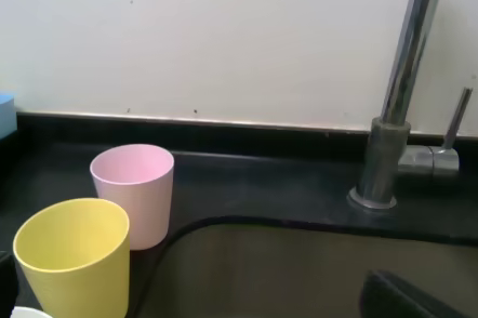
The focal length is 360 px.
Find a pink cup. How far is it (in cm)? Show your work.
Pixel: (131, 169)
Edge pixels: (132, 145), (132, 249)
Apparent size = 249 - 145 = 104 px
Physical size: about 9.8 cm
Depth = focal length * physical size / apparent size = 360 * 9.8 / 104 = 33.9 cm
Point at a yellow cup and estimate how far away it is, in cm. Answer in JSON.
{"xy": [71, 244], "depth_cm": 27.4}
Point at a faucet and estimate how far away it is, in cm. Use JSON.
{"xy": [390, 156], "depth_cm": 35.1}
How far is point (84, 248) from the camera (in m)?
0.28
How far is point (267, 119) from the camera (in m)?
0.48
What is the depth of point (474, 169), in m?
0.44
